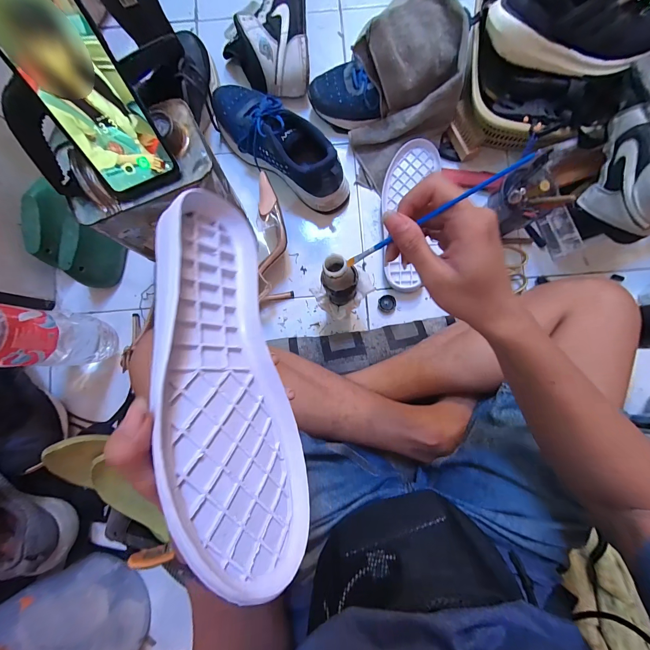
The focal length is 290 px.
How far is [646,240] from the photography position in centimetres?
54.1

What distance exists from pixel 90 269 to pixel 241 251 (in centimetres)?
41.1

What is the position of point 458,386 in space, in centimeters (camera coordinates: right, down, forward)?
(19.3, 9.0, 42.6)

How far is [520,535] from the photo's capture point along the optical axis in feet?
1.128

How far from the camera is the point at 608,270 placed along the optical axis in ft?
1.837

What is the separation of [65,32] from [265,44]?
0.381 m

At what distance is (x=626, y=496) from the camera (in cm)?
25.4

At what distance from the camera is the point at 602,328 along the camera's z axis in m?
0.375

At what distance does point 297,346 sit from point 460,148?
18.92 inches

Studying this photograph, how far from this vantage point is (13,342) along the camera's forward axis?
36.8 cm

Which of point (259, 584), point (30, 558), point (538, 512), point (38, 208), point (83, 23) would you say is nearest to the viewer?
point (259, 584)

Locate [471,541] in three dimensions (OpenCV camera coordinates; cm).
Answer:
(16.2, 24.0, 32.5)

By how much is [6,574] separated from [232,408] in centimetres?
47.9

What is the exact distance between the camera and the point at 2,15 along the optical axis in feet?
0.730

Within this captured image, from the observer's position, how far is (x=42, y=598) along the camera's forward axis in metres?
0.440

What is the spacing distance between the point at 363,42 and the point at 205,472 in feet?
1.988

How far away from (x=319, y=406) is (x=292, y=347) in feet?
0.492

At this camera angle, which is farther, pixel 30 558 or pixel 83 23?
pixel 30 558

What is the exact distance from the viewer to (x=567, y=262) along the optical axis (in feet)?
1.803

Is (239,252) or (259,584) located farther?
(239,252)

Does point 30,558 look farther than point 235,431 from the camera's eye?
Yes

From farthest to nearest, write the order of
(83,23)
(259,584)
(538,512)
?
1. (538,512)
2. (83,23)
3. (259,584)

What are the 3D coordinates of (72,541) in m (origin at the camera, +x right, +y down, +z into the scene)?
(-0.400, 0.343, 0.465)
